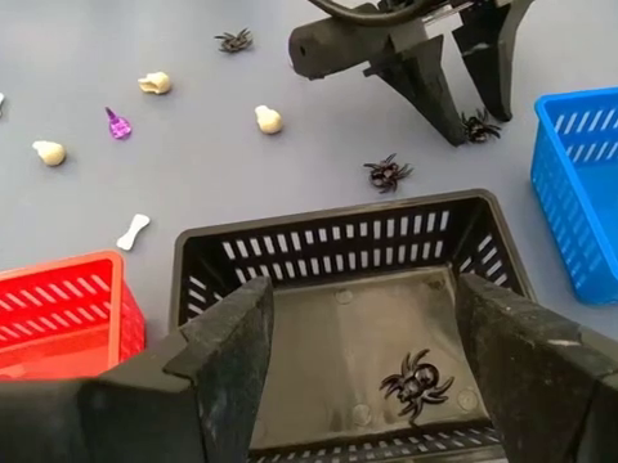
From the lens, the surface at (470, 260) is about 0.212 m away.
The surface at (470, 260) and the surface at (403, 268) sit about 0.037 m from each other.
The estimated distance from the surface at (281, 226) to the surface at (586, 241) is 0.145 m.
